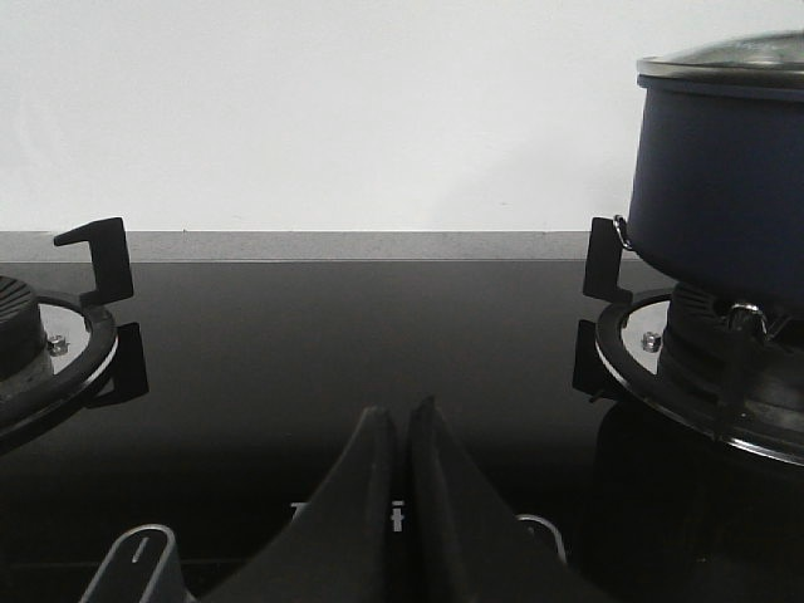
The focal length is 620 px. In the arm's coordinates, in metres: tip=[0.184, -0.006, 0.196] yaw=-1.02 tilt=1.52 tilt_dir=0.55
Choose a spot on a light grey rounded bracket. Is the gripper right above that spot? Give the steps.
Light grey rounded bracket: at (140, 558)
Spot straight below the gripper: below the picture
Gap right in the picture ≈ -0.064 m
Gap up in the picture ≈ 0.022 m
Picture right, in the arm's axes = (cos(yaw), sin(yaw)) = (cos(-1.02), sin(-1.02)) = (0.523, -0.852)
Picture up, in the arm's axes = (-sin(yaw), cos(yaw)) = (0.852, 0.523)
Move = gap right × picture right + gap up × picture up = -0.064 × (0.523, -0.852) + 0.022 × (0.852, 0.523) = (-0.015, 0.066) m
Goal = tip + move = (0.184, -0.006) + (-0.015, 0.066) = (0.169, 0.060) m
Distance to move = √((-0.015)² + 0.066²) = 0.068 m
Lined up (within 0.02 m)? 0.068 ≥ 0.02, so no
